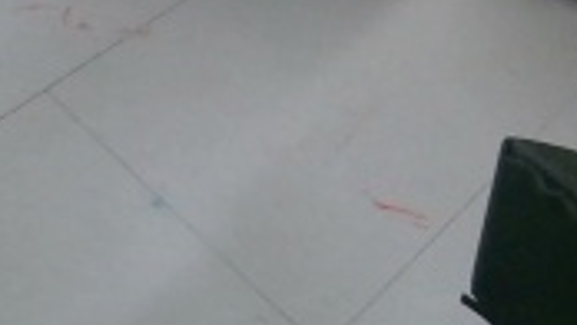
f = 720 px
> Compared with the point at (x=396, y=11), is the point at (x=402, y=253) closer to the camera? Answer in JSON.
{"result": true}
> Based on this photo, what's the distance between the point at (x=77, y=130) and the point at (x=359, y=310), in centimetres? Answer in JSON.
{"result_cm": 7.8}
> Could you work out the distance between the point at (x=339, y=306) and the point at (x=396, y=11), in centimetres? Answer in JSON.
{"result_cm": 9.5}
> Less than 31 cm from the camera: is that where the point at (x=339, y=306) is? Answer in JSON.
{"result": true}
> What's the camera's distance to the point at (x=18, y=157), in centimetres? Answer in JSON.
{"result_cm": 16.3}
